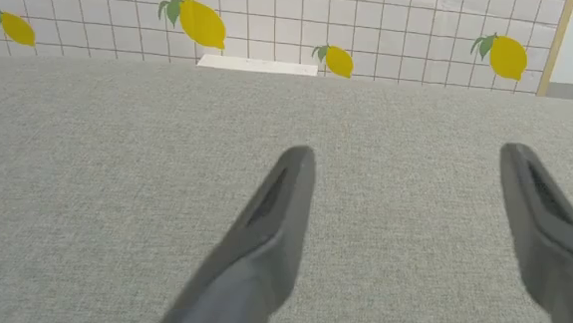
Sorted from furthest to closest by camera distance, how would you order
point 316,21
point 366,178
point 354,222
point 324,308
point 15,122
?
point 316,21 → point 15,122 → point 366,178 → point 354,222 → point 324,308

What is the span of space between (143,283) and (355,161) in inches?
5.84

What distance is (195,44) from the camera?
990mm

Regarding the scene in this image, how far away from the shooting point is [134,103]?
40.1cm

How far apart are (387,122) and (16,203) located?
9.53 inches

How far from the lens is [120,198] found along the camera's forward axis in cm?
30.3

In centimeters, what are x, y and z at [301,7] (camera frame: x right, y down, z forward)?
(2.7, -29.1, 91.5)

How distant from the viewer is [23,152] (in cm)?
34.4

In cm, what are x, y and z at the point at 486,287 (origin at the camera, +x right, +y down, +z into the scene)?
(10.2, 6.5, 24.1)

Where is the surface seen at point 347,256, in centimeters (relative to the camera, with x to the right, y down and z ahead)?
(3.2, 5.0, 26.1)

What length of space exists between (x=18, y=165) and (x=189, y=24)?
68.8 centimetres

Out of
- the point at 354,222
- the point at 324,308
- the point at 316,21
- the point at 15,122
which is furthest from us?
the point at 316,21

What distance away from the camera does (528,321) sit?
0.736 ft

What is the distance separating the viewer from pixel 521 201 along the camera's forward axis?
0.100 meters

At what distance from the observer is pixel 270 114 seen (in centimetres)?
38.7

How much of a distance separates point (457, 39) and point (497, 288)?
2.509 ft

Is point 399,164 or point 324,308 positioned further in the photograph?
point 399,164

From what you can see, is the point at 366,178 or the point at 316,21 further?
the point at 316,21

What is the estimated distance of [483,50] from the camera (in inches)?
35.76

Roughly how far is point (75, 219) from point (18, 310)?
59 mm

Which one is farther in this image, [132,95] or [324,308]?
[132,95]

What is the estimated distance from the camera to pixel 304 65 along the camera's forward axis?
976 millimetres

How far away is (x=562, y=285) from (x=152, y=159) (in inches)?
11.27
